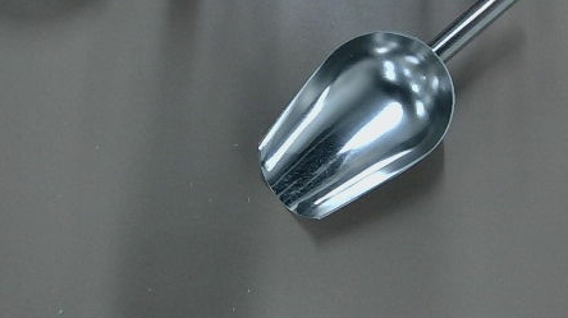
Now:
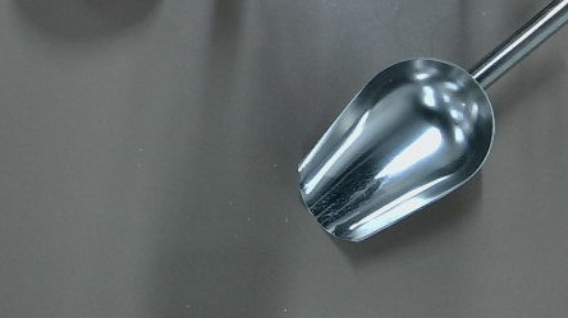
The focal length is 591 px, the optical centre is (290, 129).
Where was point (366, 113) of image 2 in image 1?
[326, 88]
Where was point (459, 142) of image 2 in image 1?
[420, 116]
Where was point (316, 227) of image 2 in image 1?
[279, 206]
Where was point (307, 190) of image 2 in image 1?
[268, 168]
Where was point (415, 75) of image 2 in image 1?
[375, 50]
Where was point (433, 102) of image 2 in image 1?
[393, 76]
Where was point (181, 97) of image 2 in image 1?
[138, 77]
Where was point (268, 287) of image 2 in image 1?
[231, 268]
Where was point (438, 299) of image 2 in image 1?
[402, 274]
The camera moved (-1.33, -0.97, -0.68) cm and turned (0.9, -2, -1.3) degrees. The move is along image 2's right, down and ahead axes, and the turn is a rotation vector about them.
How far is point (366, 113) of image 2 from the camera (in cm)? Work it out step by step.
Same point in image 1: (326, 88)
Lens distortion: small
With the camera's turn undone = (326, 88) rotated by (-0.9, 2, 1.3) degrees = (348, 98)
Disparity in x = 348 - 366 = -18 px
Pixels from centre = 348 - 290 = 58 px
Depth = (focal length · move right - pixels from centre · move ahead) / disparity = (591 · (-1.33) - 58 · (-0.68)) / (-18) = (-786.03 - (-39.44)) / (-18) = -746.59 / (-18) = 41.5 cm
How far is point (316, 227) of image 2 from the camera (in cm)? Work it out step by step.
Same point in image 1: (279, 206)
Lens distortion: small
With the camera's turn undone = (279, 206) rotated by (-0.9, 2, 1.3) degrees = (298, 215)
Disparity in x = 298 - 316 = -18 px
Pixels from centre = 298 - 290 = 8 px
Depth = (focal length · move right - pixels from centre · move ahead) / disparity = (591 · (-1.33) - 8 · (-0.68)) / (-18) = (-786.03 - (-5.44)) / (-18) = -780.59 / (-18) = 43.4 cm
